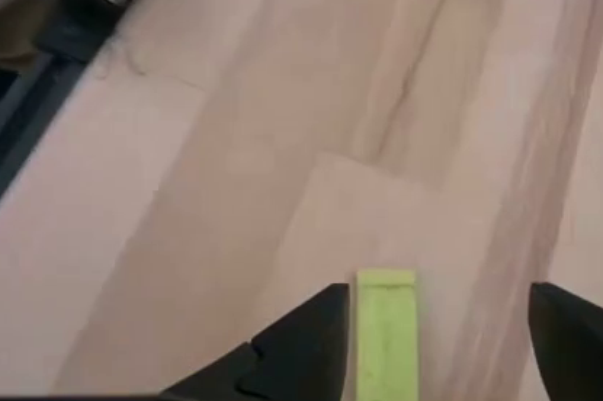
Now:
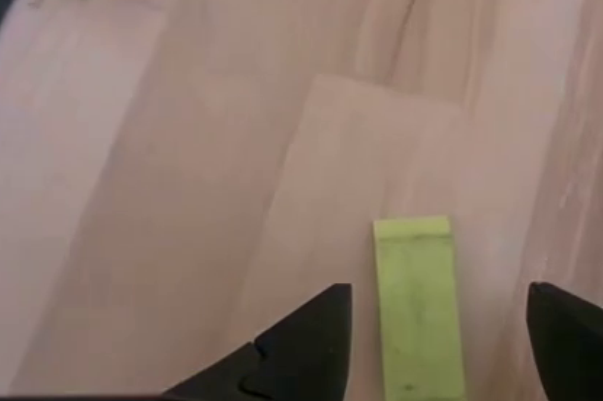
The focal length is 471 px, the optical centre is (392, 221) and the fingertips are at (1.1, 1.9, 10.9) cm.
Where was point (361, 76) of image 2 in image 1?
[355, 157]
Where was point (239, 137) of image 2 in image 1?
[255, 197]
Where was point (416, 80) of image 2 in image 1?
[398, 164]
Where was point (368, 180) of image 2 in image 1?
[355, 239]
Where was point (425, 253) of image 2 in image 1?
[394, 299]
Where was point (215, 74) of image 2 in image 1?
[241, 145]
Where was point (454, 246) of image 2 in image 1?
[417, 295]
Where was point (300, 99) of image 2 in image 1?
[306, 170]
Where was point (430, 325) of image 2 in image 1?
[395, 356]
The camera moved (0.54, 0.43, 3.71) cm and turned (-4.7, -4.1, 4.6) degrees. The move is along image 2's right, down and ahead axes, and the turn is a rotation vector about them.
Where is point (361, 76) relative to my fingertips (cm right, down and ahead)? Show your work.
In image 1: (355, 157)
Lens distortion: small
Corrected for the turn = (355, 157) rotated by (4.7, 4.1, -4.6) degrees = (382, 119)
Parallax in y = 119 - 76 = 43 px
Pixels from centre = 119 - 221 = -102 px
Depth = (focal length * move down - pixels from centre * move ahead) / parallax = (471 * 0.43 - (-102) * 3.71) / 43 = (202.53 - (-378.42)) / 43 = 580.95 / 43 = 13.5 cm
Right of the camera = (x - centre x) * depth / focal length = (361 - 392) * 13.5 / 471 = -0.9 cm
Down from the camera = (y - centre y) * depth / focal length = (76 - 221) * 13.5 / 471 = -4.2 cm
From the fingertips = (right, down, depth) - fingertips = (-0.9, -4.2, 13.5) - (1.1, 1.9, 10.9) = (-2.0, -6.1, 2.6) cm
Is that point where the fingertips would close? no
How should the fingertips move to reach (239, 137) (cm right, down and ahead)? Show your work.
In image 1: (255, 197)
Lens distortion: small
Corrected for the turn = (255, 197) rotated by (4.7, 4.1, -4.6) degrees = (287, 168)
Parallax in x = 287 - 239 = 48 px
Pixels from centre = 287 - 392 = -105 px
Depth = (focal length * move right - pixels from centre * move ahead) / parallax = (471 * 0.54 - (-105) * 3.71) / 48 = (254.34 - (-389.55)) / 48 = 643.89 / 48 = 13.4 cm
Right of the camera = (x - centre x) * depth / focal length = (239 - 392) * 13.4 / 471 = -4.4 cm
Down from the camera = (y - centre y) * depth / focal length = (137 - 221) * 13.4 / 471 = -2.4 cm
From the fingertips = (right, down, depth) - fingertips = (-4.4, -2.4, 13.4) - (1.1, 1.9, 10.9) = (-5.5, -4.3, 2.5) cm
Is that point where the fingertips would close? no
